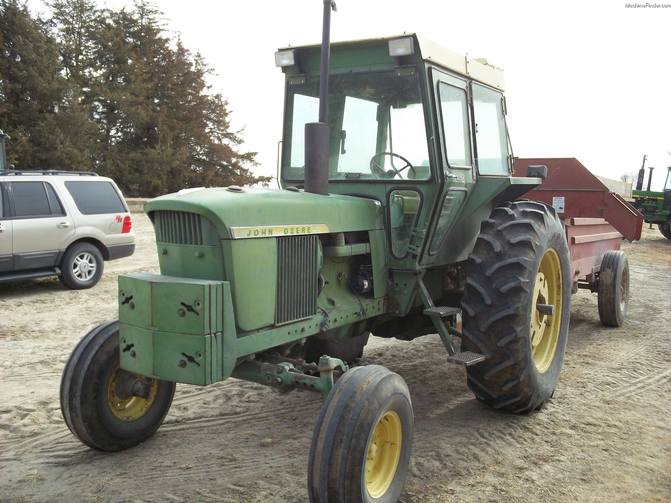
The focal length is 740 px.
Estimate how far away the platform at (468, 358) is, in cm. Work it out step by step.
Opposite edges: (447, 360), (485, 356)
True size ≈ 26.7 cm
Size in pixels = √((485 − 447)² + (360 − 356)²) = 38 px
Distance from the camera = focal length × true size ÷ size in pixels = 740 × 26.7 ÷ 38 = 519.9 cm
